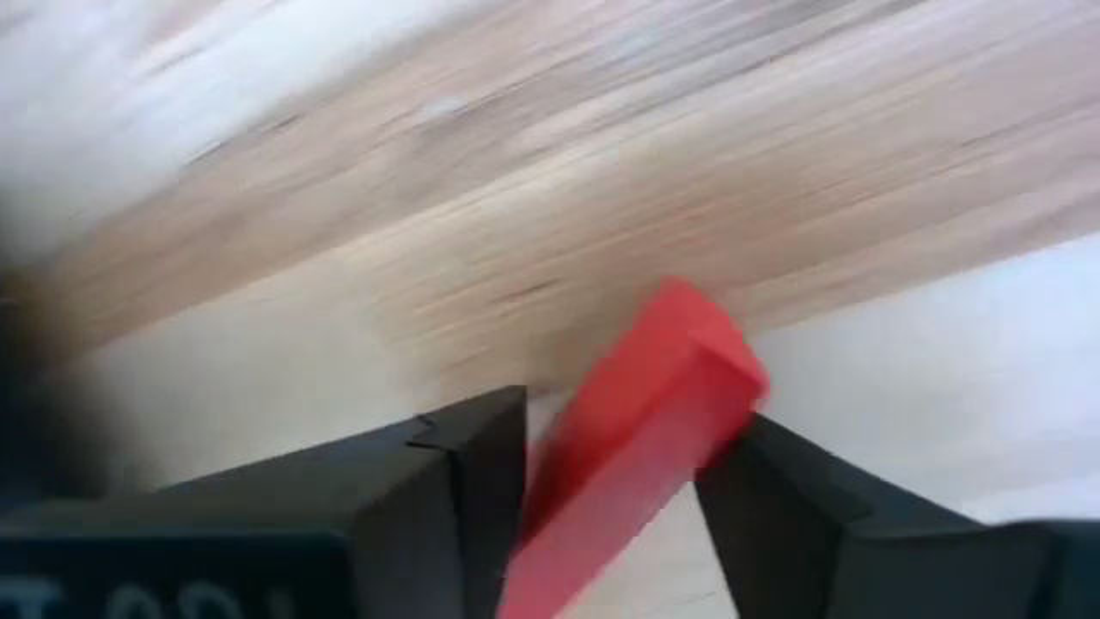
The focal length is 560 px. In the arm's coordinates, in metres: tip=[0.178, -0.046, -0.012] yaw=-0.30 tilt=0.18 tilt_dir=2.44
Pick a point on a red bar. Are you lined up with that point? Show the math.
Red bar: at (636, 432)
Spot straight below the gripper: (606, 412)
Error right in the picture ≈ 0.006 m
Error up in the picture ≈ 0.010 m, after correcting for the viewing angle (in raw pixels, the point is below the landing spot)
Picture right, in the arm's axes = (cos(yaw), sin(yaw)) = (cos(-0.30), sin(-0.30)) = (0.955, -0.296)
Picture up, in the arm's axes = (-sin(yaw), cos(yaw)) = (0.296, 0.955)
Move = error right * picture right + error up * picture up = 0.006 * (0.955, -0.296) + 0.010 * (0.296, 0.955) = (0.009, 0.008) m
New position = tip + move = (0.178, -0.046) + (0.009, 0.008) = (0.187, -0.038) m
Distance to move = sqrt(0.009^2 + 0.008^2) = 0.012 m
Lined up (within 0.02 m)? 0.012 < 0.02, so yes
